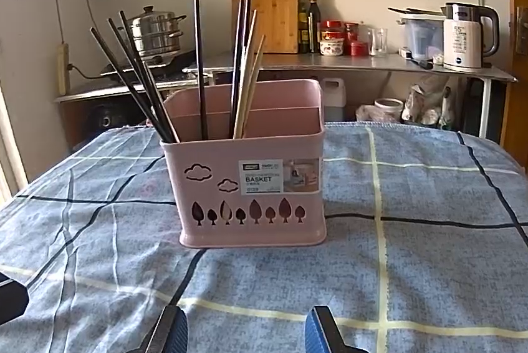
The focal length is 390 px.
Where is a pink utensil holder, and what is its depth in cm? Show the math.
Position in the image: (254, 189)
Edges: (167, 165), (321, 162)
Size in pixels = sqrt((321 - 167)^2 + (165 - 162)^2) = 154 px
True size ≈ 13.9 cm
Distance = focal length * true size / size in pixels = 390 * 13.9 / 154 = 35.2 cm
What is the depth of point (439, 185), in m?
0.435
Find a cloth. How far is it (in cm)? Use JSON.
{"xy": [444, 268], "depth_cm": 30.0}
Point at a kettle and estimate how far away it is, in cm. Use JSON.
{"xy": [465, 48], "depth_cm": 102.2}
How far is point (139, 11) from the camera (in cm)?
169.7
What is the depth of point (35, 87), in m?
1.396
